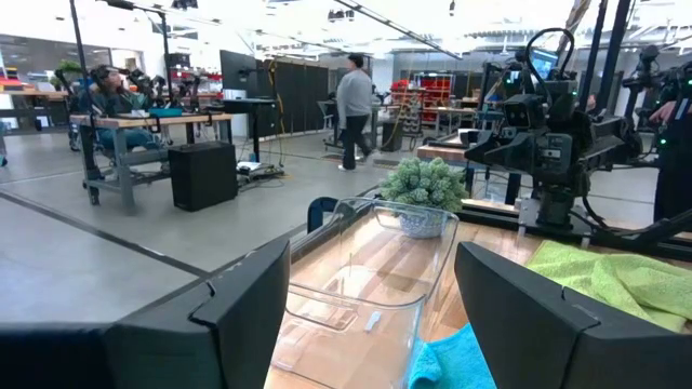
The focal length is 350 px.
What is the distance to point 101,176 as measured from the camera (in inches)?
131.80

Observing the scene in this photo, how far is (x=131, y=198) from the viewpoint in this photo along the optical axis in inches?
124.90

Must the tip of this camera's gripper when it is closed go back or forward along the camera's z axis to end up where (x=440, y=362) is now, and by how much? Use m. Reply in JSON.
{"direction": "forward", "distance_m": 0.236}

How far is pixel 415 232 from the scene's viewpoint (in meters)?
0.646

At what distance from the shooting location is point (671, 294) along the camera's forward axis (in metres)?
0.447

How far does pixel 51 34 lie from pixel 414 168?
5.981 metres

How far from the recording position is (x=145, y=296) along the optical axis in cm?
195.7

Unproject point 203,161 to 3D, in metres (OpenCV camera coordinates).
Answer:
(-1.352, -0.336, 3.262)

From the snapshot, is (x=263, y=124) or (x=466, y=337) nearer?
(x=466, y=337)

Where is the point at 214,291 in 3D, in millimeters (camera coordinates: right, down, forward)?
(-27, 19, 71)

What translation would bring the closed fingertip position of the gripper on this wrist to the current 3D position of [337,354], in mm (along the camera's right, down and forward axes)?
(-21, 142, 248)

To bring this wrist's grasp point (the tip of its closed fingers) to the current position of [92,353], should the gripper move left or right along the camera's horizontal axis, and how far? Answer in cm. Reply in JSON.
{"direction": "left", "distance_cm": 3.6}

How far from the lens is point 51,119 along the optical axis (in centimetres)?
473.2

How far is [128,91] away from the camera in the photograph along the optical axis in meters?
3.124

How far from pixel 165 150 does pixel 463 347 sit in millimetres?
3520

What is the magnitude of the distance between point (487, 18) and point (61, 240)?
5315 millimetres

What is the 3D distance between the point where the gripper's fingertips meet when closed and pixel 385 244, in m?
0.518

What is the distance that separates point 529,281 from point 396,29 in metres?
5.546

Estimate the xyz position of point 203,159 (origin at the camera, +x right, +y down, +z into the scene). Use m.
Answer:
(-1.350, -0.355, 3.257)

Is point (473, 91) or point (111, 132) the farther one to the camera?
point (473, 91)

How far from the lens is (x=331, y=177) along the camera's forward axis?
177.61 inches

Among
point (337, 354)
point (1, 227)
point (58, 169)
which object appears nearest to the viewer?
point (337, 354)

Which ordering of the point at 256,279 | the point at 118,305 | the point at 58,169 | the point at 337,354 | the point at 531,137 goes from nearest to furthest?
the point at 256,279 → the point at 337,354 → the point at 531,137 → the point at 118,305 → the point at 58,169

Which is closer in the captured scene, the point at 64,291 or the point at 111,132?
the point at 64,291

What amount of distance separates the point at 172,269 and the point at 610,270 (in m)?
2.356

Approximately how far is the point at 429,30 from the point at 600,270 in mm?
5239

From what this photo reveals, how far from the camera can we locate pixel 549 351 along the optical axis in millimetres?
66
